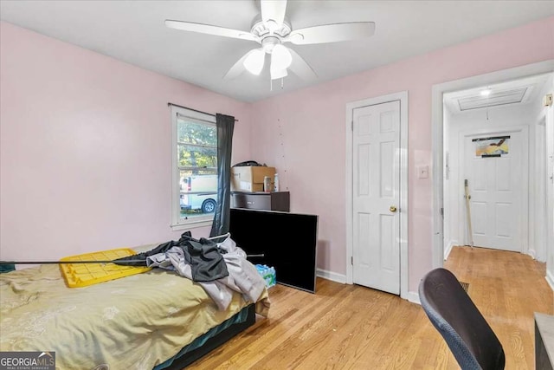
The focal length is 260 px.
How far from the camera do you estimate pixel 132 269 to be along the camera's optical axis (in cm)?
189

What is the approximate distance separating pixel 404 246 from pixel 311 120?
1867 millimetres

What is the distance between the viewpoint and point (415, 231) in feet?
8.70

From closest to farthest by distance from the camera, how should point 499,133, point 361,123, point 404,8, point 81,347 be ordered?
point 81,347
point 404,8
point 361,123
point 499,133

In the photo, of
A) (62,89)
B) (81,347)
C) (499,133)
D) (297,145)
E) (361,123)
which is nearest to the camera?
(81,347)

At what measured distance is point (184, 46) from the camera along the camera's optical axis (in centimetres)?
240

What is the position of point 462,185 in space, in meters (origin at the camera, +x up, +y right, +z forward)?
(0.00, 3.49, 4.89)

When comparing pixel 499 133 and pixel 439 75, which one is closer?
pixel 439 75

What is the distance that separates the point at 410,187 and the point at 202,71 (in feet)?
8.44

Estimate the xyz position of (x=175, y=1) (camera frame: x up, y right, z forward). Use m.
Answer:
(1.27, -0.70, 1.80)

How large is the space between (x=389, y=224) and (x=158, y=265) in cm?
229

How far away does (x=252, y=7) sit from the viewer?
1.85 meters

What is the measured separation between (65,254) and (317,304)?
2381mm

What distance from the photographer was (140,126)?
9.31 ft

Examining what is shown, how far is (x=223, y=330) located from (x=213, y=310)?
0.28m

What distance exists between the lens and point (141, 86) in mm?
2834

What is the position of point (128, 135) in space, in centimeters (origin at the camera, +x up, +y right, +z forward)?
(52, -156, 274)

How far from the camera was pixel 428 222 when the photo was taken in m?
2.57

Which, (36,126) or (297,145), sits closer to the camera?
(36,126)

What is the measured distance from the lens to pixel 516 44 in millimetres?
2125

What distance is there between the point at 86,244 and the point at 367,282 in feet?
9.63

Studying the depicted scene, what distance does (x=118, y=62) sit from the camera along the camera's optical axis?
264 cm

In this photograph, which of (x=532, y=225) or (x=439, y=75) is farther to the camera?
(x=532, y=225)
